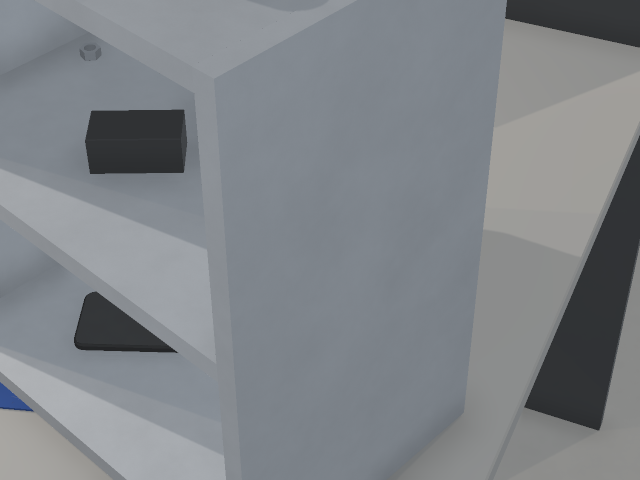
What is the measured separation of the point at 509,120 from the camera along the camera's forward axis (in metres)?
1.466

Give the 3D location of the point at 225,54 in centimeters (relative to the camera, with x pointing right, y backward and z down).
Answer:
(-5.1, -69.0, -10.0)

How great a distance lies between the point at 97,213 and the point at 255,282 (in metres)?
0.209

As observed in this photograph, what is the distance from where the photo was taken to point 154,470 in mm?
1058

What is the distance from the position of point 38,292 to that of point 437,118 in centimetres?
52.0

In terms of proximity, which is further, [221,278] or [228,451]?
[228,451]

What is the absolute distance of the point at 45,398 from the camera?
3.671 ft

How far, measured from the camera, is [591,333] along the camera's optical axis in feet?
6.251

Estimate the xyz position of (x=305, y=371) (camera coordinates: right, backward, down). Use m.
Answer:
(-0.010, -0.886, 0.091)

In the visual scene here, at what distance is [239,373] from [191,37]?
233 mm

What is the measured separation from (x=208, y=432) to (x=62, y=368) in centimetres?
15.6

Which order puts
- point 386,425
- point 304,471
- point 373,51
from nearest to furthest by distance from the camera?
point 373,51, point 304,471, point 386,425

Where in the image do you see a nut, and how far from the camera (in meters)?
[90,51], 1.103 meters

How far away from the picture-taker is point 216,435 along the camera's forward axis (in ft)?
3.564

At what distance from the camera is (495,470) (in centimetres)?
110.4

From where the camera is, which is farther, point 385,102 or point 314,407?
point 314,407

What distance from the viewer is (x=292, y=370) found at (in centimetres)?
87.3

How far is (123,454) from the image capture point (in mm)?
1071
